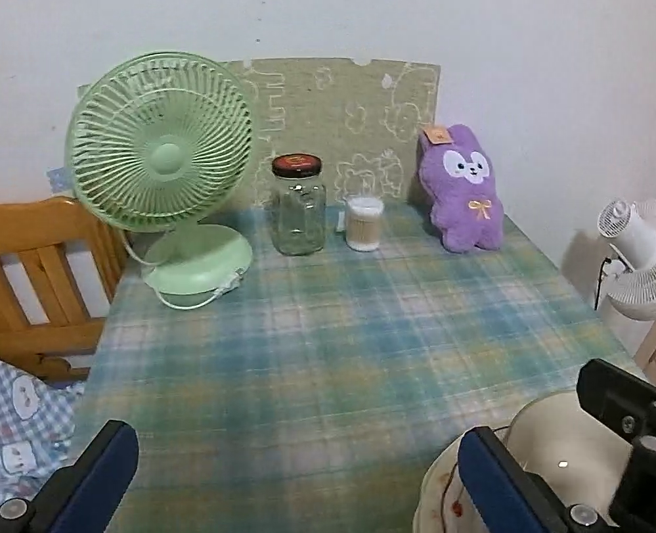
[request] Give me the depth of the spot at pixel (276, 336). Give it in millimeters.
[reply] 468
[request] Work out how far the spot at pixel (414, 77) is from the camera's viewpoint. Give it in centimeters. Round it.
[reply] 62
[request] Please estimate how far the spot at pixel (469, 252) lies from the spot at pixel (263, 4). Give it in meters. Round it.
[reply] 0.51
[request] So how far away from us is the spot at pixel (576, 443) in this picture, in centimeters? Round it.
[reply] 24
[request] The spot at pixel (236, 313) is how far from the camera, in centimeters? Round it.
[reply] 50
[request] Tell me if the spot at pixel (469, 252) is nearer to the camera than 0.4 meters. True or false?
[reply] False
